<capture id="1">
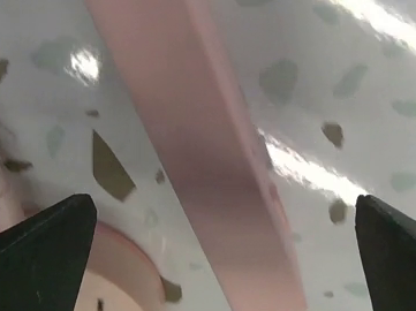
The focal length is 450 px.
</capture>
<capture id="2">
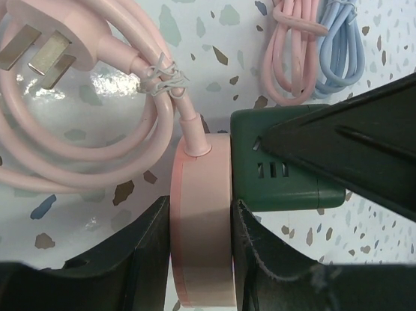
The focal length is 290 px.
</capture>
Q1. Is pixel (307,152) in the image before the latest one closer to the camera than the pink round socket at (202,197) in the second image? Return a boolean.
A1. False

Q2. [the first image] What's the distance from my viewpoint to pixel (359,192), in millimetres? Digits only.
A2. 194

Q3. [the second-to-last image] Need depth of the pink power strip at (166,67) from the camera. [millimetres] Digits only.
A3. 125

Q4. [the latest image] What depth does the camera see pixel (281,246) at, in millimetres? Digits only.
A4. 86

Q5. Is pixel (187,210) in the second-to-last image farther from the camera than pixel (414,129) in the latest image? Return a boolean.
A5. True

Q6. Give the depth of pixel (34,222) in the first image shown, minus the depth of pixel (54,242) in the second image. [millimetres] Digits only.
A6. -53

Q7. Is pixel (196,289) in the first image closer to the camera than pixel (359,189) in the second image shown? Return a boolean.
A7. False

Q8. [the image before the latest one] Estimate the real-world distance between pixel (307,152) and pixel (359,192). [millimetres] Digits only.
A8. 32

